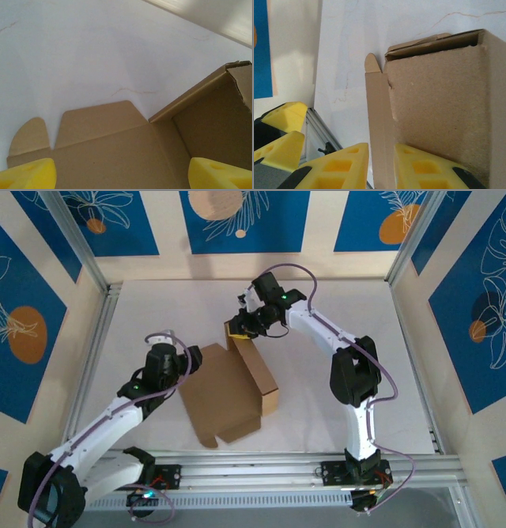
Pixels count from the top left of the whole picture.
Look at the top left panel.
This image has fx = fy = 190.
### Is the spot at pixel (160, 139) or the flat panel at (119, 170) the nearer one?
the flat panel at (119, 170)

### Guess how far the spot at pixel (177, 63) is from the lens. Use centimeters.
around 42.3 cm

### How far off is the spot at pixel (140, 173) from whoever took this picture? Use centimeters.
around 26.5 cm

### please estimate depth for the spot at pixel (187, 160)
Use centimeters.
around 30.6 cm

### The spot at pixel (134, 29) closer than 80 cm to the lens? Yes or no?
yes

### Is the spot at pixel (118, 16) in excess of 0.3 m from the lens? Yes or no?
yes

